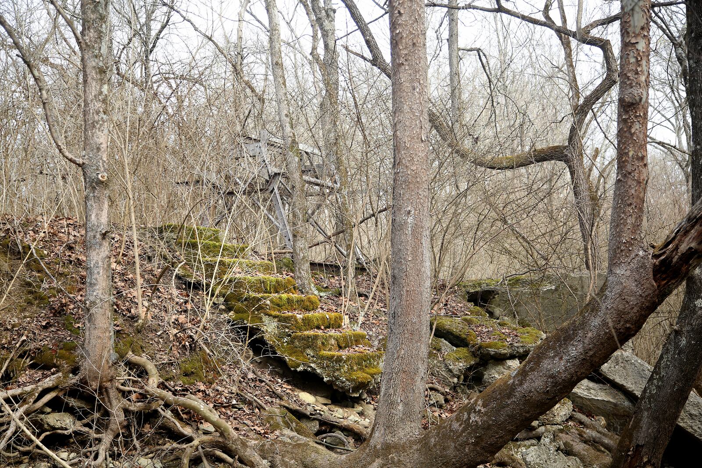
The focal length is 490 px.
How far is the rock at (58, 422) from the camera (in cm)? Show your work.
Endpoints: (37, 421), (75, 419)
Actual size ≈ 33.3 cm
Size in the image = √((75 - 37)² + (421 - 419)²) = 38 px
Depth = focal length × actual size / size in the image = 490 × 33.3 / 38 = 429.4 cm
